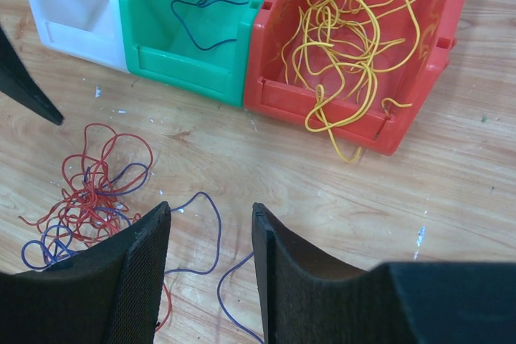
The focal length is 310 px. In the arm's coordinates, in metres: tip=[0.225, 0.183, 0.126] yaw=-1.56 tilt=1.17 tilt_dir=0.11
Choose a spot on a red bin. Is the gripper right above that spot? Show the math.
Red bin: at (425, 79)
Spot straight below the gripper: (251, 233)
Gap right in the image ≈ 0.120 m
Gap up in the image ≈ 0.081 m
Image right, in the arm's axes = (cos(yaw), sin(yaw)) = (cos(-1.56), sin(-1.56)) = (0.011, -1.000)
Image up, in the arm's axes = (-sin(yaw), cos(yaw)) = (1.000, 0.011)
Move = gap right × image right + gap up × image up = 0.120 × (0.011, -1.000) + 0.081 × (1.000, 0.011) = (0.082, -0.119) m
Goal = tip + move = (0.225, 0.183) + (0.082, -0.119) = (0.307, 0.064) m
Distance to move = √(0.082² + (-0.119)²) = 0.145 m
Lined up (within 0.02 m)? 0.145 ≥ 0.02, so no
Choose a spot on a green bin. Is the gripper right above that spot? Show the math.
Green bin: at (196, 65)
Spot straight below the gripper: (251, 233)
Gap right in the image ≈ -0.035 m
Gap up in the image ≈ 0.134 m
Image right, in the arm's axes = (cos(yaw), sin(yaw)) = (cos(-1.56), sin(-1.56)) = (0.011, -1.000)
Image up, in the arm's axes = (-sin(yaw), cos(yaw)) = (1.000, 0.011)
Move = gap right × image right + gap up × image up = -0.035 × (0.011, -1.000) + 0.134 × (1.000, 0.011) = (0.134, 0.036) m
Goal = tip + move = (0.225, 0.183) + (0.134, 0.036) = (0.359, 0.219) m
Distance to move = √(0.134² + 0.036²) = 0.139 m
Lined up (within 0.02 m)? 0.139 ≥ 0.02, so no
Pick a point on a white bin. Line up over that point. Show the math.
White bin: at (77, 32)
Spot straight below the gripper: (251, 233)
Gap right in the image ≈ -0.159 m
Gap up in the image ≈ 0.193 m
Image right, in the arm's axes = (cos(yaw), sin(yaw)) = (cos(-1.56), sin(-1.56)) = (0.011, -1.000)
Image up, in the arm's axes = (-sin(yaw), cos(yaw)) = (1.000, 0.011)
Move = gap right × image right + gap up × image up = -0.159 × (0.011, -1.000) + 0.193 × (1.000, 0.011) = (0.191, 0.161) m
Goal = tip + move = (0.225, 0.183) + (0.191, 0.161) = (0.416, 0.344) m
Distance to move = √(0.191² + 0.161²) = 0.250 m
Already lined up (within 0.02 m)? 0.250 ≥ 0.02, so no
